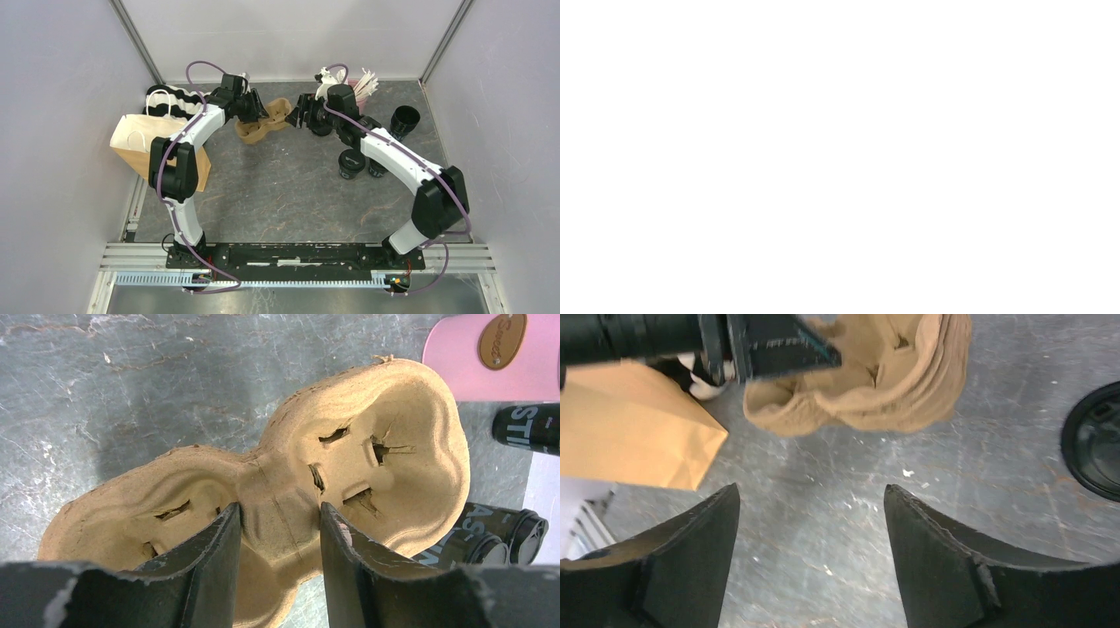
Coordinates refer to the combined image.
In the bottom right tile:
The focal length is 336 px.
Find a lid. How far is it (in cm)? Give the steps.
Pixel: (1108, 441)
Edges: (1102, 386), (1102, 497)
Span in pixels = 497 - 386 = 111 px
Actual span ~ 8.4 cm
Depth = focal length * actual span / span in pixels = 336 * 8.4 / 111 = 25.4 cm
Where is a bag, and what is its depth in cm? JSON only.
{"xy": [588, 430], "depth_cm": 35.9}
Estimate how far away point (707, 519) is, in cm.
10.4
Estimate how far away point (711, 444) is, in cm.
49.7
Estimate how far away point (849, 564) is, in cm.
37.0
